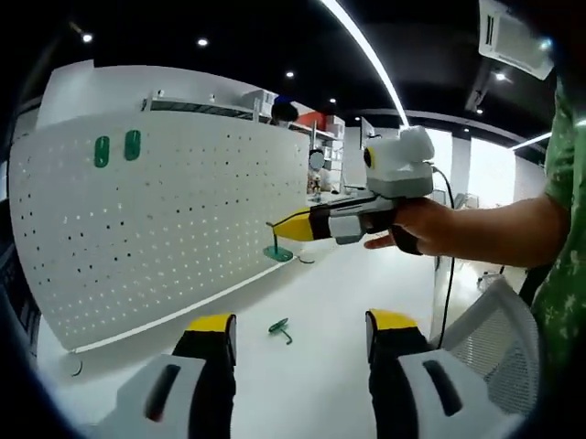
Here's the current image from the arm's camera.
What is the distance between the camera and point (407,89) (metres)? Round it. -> 2.7 m or so.
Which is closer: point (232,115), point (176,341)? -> Point (176,341) is nearer the lens.
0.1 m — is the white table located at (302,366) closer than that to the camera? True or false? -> false
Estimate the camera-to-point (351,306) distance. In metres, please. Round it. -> Looks like 0.4 m.
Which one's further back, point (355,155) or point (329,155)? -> The more distant is point (355,155).
